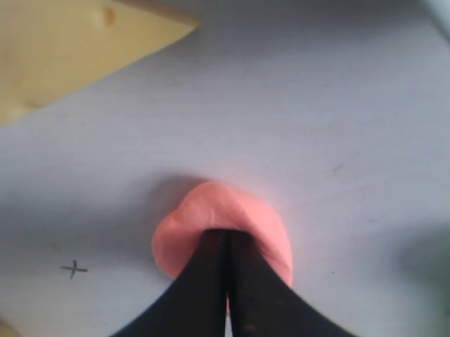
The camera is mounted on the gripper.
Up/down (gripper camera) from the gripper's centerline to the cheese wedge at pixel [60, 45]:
up
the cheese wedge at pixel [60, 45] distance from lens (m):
0.072
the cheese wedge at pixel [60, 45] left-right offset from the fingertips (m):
left by 0.036
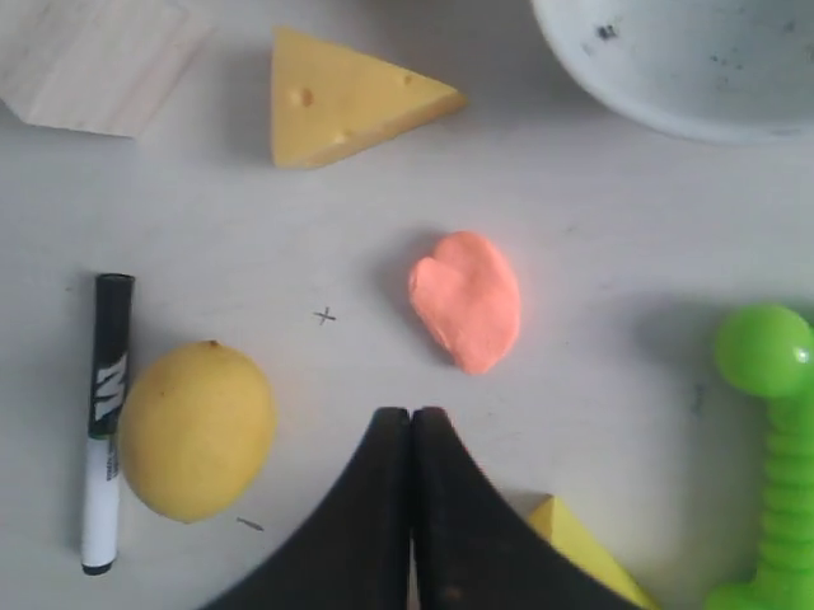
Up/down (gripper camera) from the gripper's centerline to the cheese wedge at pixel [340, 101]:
up
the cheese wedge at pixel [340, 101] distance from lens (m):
0.229
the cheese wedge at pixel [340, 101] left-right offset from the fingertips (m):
left by 0.023
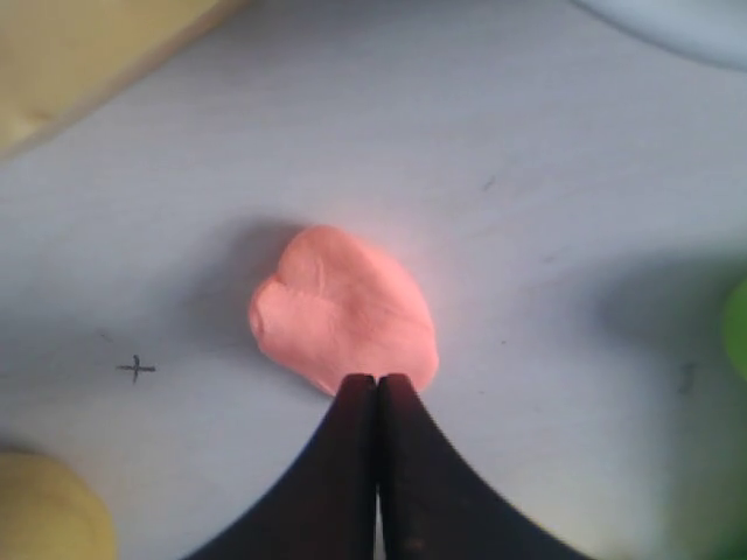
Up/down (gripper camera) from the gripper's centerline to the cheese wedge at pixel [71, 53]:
up
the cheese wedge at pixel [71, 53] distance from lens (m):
0.098
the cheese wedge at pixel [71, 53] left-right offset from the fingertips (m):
left by 0.052
